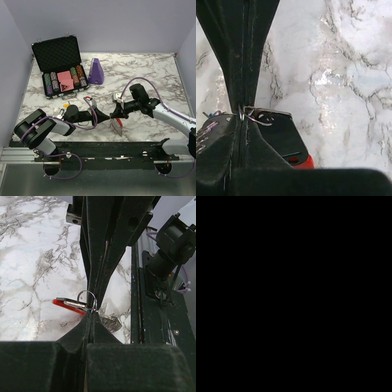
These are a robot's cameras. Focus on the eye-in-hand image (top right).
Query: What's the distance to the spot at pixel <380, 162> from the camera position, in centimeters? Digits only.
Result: 26.6
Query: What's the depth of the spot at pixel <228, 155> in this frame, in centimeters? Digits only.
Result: 8.9
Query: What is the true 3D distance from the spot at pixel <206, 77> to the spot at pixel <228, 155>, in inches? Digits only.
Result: 8.2
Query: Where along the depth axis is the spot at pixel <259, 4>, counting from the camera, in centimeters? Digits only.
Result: 12.2
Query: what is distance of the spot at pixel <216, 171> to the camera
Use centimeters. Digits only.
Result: 7.5
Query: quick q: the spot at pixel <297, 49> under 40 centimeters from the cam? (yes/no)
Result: yes
